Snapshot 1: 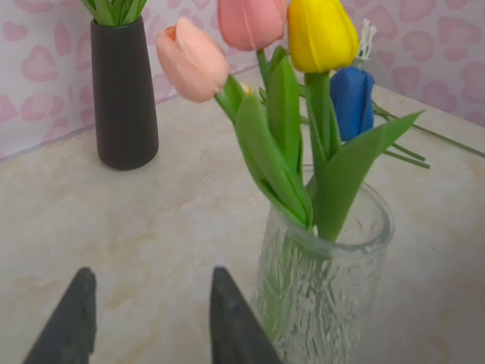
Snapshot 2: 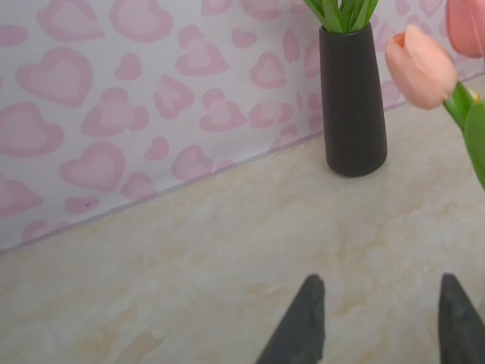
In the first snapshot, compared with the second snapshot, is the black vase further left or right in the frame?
left
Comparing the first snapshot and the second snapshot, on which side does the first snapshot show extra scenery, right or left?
right
